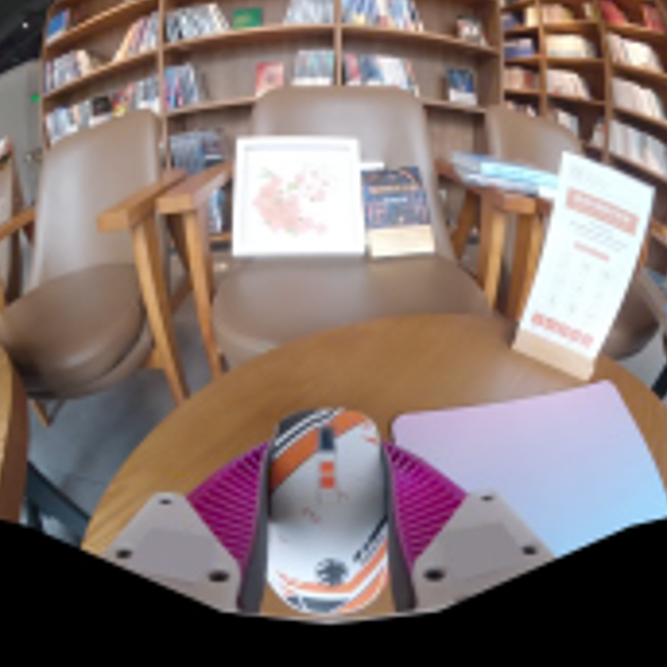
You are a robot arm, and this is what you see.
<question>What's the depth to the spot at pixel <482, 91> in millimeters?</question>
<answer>roughly 1413 mm</answer>
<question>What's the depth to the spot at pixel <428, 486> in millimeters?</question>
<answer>roughly 113 mm</answer>
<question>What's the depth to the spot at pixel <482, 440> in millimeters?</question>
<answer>roughly 243 mm</answer>
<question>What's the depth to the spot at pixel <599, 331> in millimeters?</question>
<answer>roughly 269 mm</answer>
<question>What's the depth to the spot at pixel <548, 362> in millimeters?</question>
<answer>roughly 310 mm</answer>
